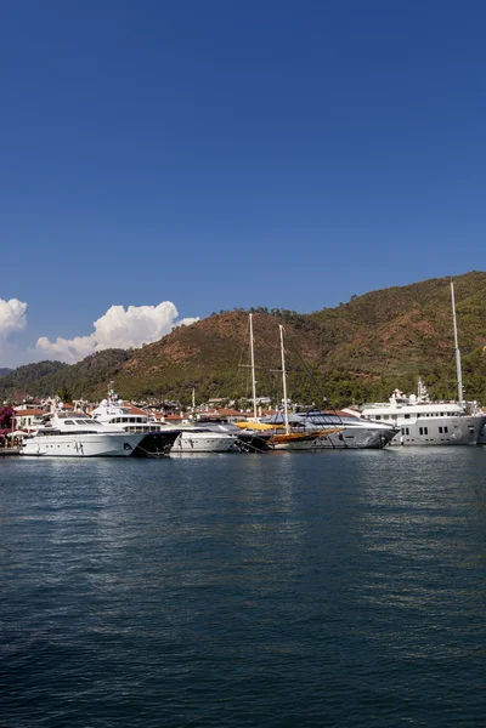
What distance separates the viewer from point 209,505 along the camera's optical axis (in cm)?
3456

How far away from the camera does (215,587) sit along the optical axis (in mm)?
18141

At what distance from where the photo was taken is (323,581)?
60.6ft

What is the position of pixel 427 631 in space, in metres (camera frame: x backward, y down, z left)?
(-14.53, 5.57, -3.82)

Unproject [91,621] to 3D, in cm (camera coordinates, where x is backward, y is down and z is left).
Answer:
(-1586, 585, 343)

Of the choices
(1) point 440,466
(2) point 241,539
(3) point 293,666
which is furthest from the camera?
(1) point 440,466

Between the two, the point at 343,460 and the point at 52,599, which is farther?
the point at 343,460

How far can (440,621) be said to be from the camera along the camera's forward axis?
15.0 m

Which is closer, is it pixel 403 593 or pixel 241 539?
pixel 403 593

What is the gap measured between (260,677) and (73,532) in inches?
662

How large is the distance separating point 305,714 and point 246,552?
37.5 feet

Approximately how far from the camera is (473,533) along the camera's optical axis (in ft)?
81.1

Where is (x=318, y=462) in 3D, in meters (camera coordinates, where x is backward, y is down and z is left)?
(-64.31, 9.10, -6.98)

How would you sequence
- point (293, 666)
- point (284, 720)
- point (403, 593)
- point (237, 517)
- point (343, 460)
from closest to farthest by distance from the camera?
point (284, 720)
point (293, 666)
point (403, 593)
point (237, 517)
point (343, 460)

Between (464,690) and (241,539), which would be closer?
(464,690)

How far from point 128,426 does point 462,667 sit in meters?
67.8

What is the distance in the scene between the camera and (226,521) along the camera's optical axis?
29125 millimetres

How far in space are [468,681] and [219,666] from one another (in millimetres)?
4414

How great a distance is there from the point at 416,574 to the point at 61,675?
10118mm

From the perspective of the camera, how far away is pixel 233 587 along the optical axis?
59.4 feet

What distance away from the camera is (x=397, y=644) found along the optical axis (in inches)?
545

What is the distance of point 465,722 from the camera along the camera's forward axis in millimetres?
10672

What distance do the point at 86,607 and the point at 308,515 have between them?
48.7 ft
